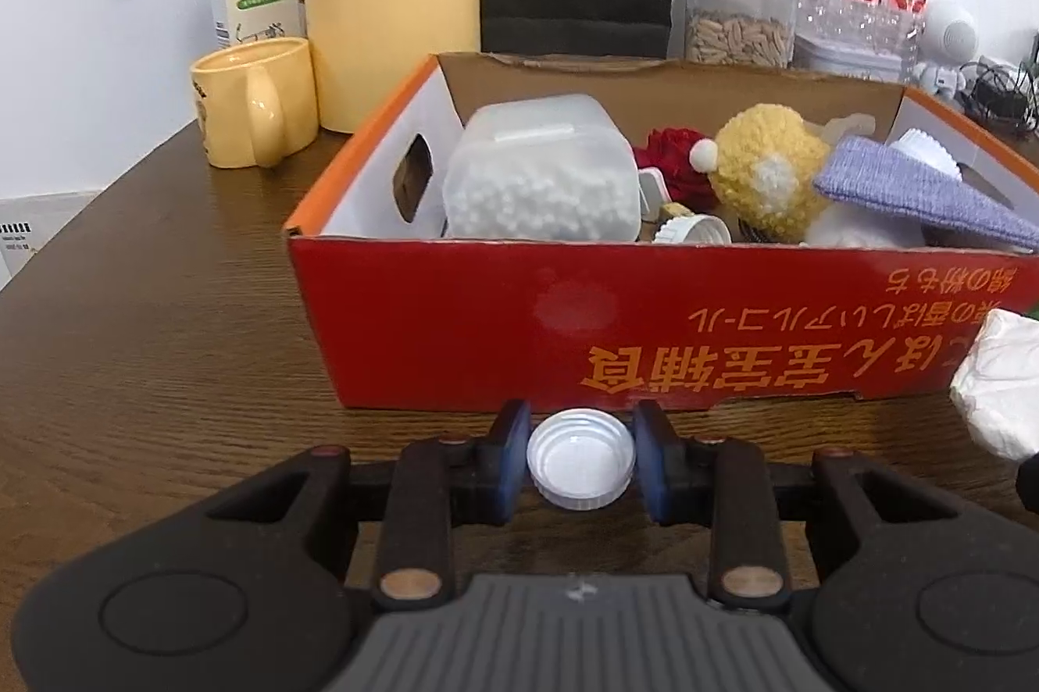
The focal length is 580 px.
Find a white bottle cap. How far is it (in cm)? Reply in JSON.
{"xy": [580, 458], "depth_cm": 13.1}
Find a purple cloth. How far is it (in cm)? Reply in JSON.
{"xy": [915, 194], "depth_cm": 18.6}
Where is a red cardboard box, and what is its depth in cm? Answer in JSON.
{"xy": [508, 312], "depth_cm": 16.4}
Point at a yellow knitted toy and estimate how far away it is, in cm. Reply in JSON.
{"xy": [767, 170], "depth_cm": 23.9}
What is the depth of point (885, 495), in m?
0.08
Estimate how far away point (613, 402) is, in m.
0.19
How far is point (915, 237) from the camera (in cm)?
18.6
